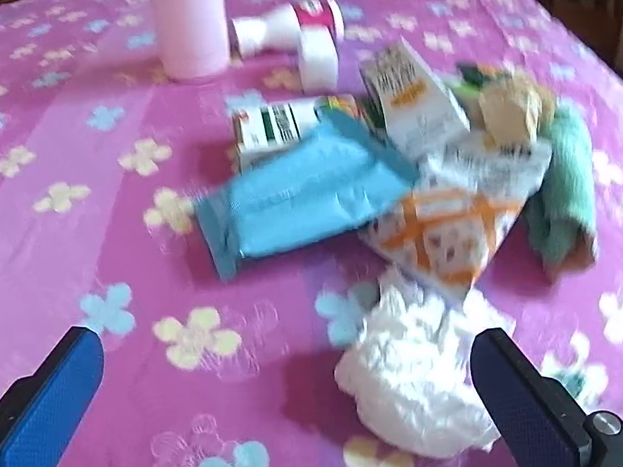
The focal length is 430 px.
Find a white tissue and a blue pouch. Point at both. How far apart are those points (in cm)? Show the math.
White tissue: pixel (404, 374), depth: about 16.6 cm
Blue pouch: pixel (341, 177), depth: about 24.0 cm
Gap in the image plane: about 8.8 cm
Depth gap = 24.0 - 16.6 = 7.4 cm
Straight-line distance = sqrt(gap in the image plane^2 + depth gap^2) = sqrt(8.8^2 + 7.4^2) = 11.5 cm
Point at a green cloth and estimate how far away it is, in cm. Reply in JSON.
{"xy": [560, 211], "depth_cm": 21.7}
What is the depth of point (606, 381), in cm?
17.8
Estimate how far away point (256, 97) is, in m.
0.372
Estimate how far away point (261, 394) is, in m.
0.193
